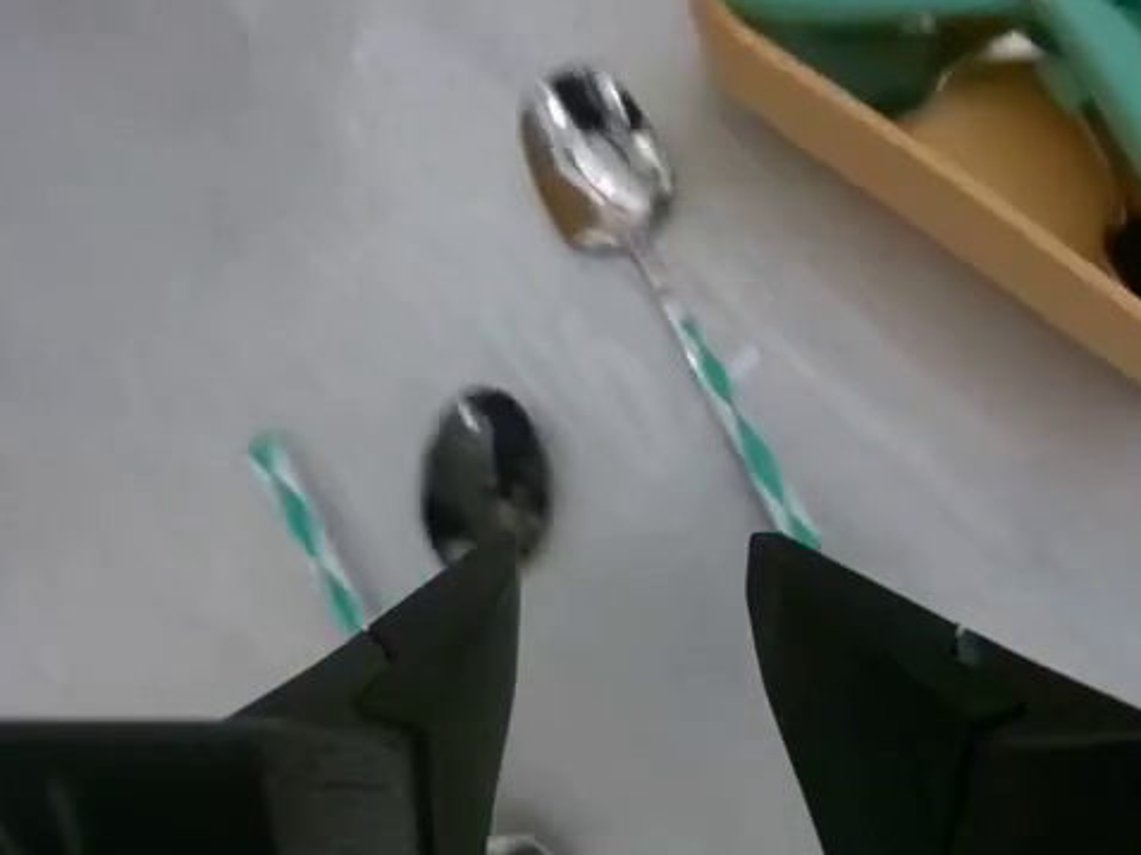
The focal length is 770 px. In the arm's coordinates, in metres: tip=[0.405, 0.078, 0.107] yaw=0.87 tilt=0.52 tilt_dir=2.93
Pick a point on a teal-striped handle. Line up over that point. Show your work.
Teal-striped handle: at (714, 383)
Where the gripper would land: (695, 530)
Gap right in the picture ≈ 0.006 m
Gap up in the picture ≈ 0.040 m
Picture right, in the arm's axes = (cos(yaw), sin(yaw)) = (cos(0.87), sin(0.87)) = (0.645, 0.764)
Picture up, in the arm's axes = (-sin(yaw), cos(yaw)) = (-0.764, 0.645)
Move = gap right * picture right + gap up * picture up = 0.006 * (0.645, 0.764) + 0.040 * (-0.764, 0.645) = (-0.027, 0.030) m
Goal = tip + move = (0.405, 0.078) + (-0.027, 0.030) = (0.378, 0.108) m
Length of the move = sqrt((-0.027)^2 + 0.030^2) = 0.040 m
Lined up before moving (within 0.02 m)? 0.040 >= 0.02, so no
